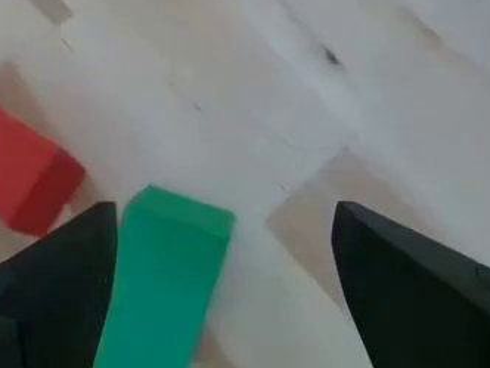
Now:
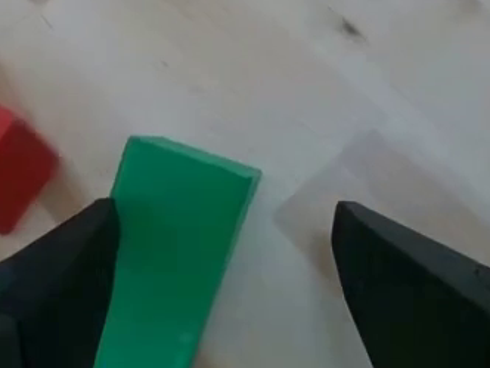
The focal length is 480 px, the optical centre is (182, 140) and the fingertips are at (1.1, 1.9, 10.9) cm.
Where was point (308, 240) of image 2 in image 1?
[293, 242]
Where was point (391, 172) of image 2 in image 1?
[360, 184]
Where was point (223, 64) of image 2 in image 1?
[223, 86]
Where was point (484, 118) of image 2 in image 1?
[435, 140]
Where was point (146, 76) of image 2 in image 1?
[156, 95]
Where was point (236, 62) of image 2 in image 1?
[234, 85]
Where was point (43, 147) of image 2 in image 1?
[74, 165]
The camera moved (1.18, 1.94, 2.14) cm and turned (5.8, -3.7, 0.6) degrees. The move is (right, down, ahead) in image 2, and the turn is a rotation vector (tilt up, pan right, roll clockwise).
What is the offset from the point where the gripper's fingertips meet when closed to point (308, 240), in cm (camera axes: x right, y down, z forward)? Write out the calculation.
Match in image 1: (293, 242)
Lens distortion: small
Corrected for the turn = (293, 242) rotated by (-5.8, 3.7, -0.6) degrees = (331, 295)
Disparity in y = 295 - 240 = 55 px
Pixels from centre = 295 - 140 = 155 px
Depth = (focal length * move down - pixels from centre * move ahead) / disparity = (480 * 1.94 - 155 * 2.14) / 55 = (931.2 - 331.7) / 55 = 599.5 / 55 = 10.9 cm
Right of the camera = (x - centre x) * depth / focal length = (308 - 182) * 10.9 / 480 = 2.9 cm
Down from the camera = (y - centre y) * depth / focal length = (240 - 140) * 10.9 / 480 = 2.3 cm
From the fingertips = (right, down, depth) - fingertips = (2.9, 2.3, 10.9) - (1.1, 1.9, 10.9) = (1.8, 0.4, 0.0) cm
Between the fingers? yes
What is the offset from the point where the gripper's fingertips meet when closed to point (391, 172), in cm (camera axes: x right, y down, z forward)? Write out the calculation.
Match in image 1: (360, 184)
Lens distortion: small
Corrected for the turn = (360, 184) rotated by (-5.8, 3.7, -0.6) degrees = (400, 233)
Disparity in y = 233 - 172 = 61 px
Pixels from centre = 233 - 140 = 93 px
Depth = (focal length * move down - pixels from centre * move ahead) / disparity = (480 * 1.94 - 93 * 2.14) / 61 = (931.2 - 199.02) / 61 = 732.18 / 61 = 12.0 cm
Right of the camera = (x - centre x) * depth / focal length = (391 - 182) * 12.0 / 480 = 5.2 cm
Down from the camera = (y - centre y) * depth / focal length = (172 - 140) * 12.0 / 480 = 0.8 cm
From the fingertips = (right, down, depth) - fingertips = (5.2, 0.8, 12.0) - (1.1, 1.9, 10.9) = (4.1, -1.1, 1.1) cm
Between the fingers? maybe
